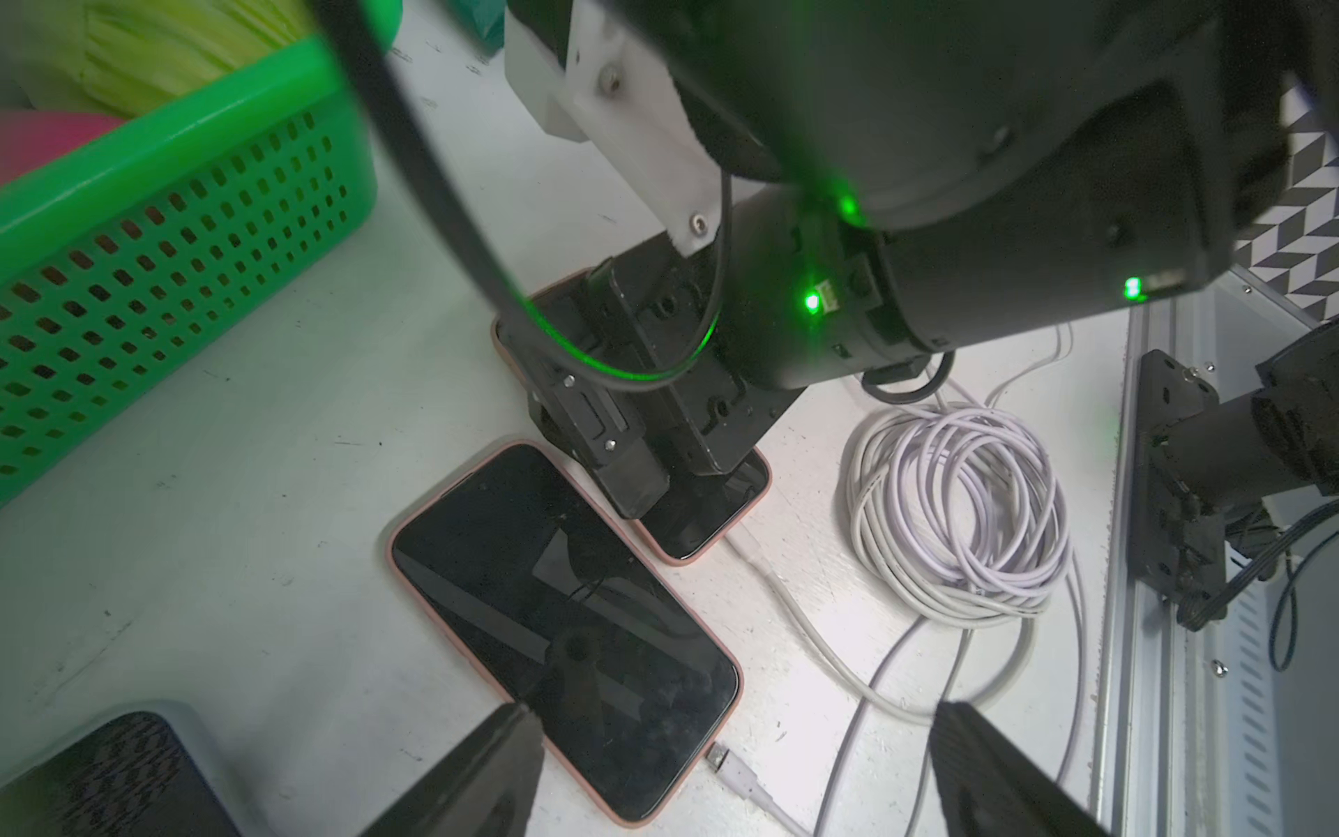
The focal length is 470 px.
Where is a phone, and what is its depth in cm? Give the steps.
Position in the image: (565, 620)
Edge pixels: (448, 488), (694, 762)
Size in pixels = √((694 − 448)² + (762 − 488)²) = 368 px
Actual size ≈ 14.8 cm
Distance from the camera = focal length × actual size / size in pixels = 470 × 14.8 / 368 = 18.9 cm
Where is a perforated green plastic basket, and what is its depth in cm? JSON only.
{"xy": [155, 234], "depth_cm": 15.2}
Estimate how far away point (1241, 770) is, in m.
0.266
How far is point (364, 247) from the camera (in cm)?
23.6
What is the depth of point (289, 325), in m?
0.214
